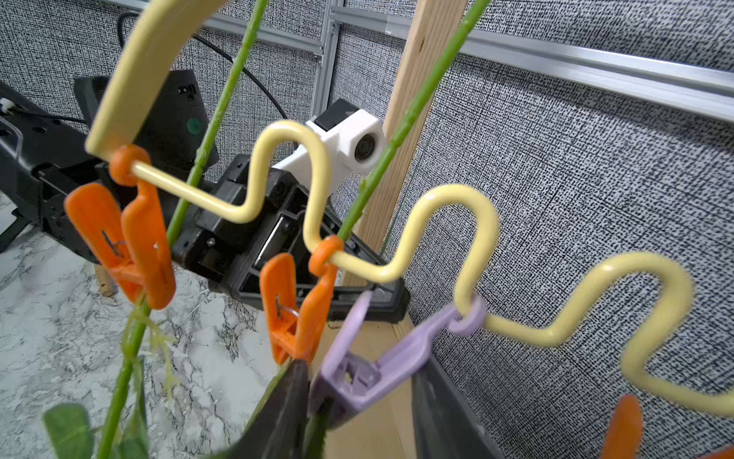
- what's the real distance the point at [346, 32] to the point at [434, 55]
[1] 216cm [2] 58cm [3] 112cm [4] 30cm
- 2
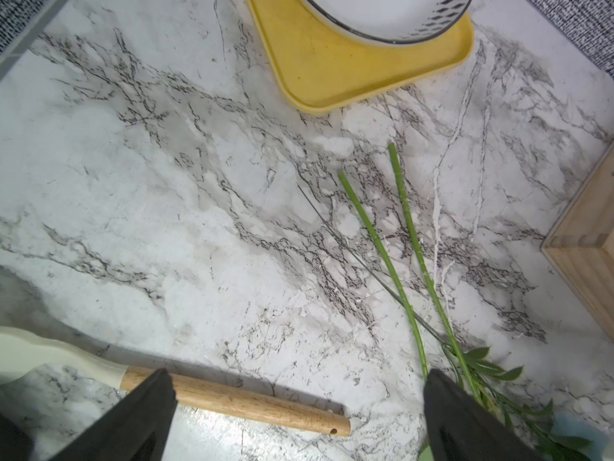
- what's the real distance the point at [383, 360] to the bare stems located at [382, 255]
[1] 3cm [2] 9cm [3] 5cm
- 2
